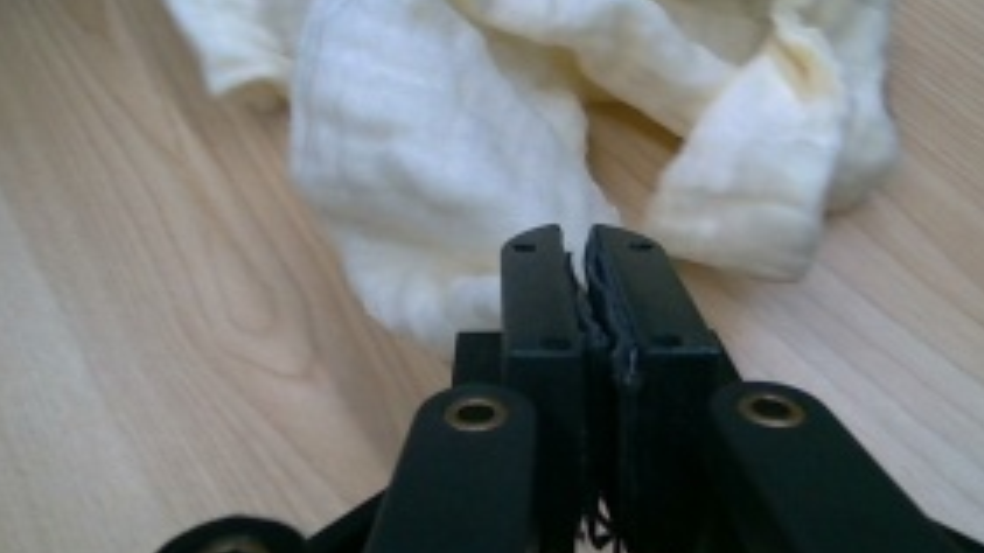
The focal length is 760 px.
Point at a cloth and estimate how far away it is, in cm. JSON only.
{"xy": [470, 78], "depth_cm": 13.4}
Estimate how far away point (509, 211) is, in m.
0.118
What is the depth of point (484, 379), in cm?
8.4
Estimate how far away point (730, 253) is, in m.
0.134
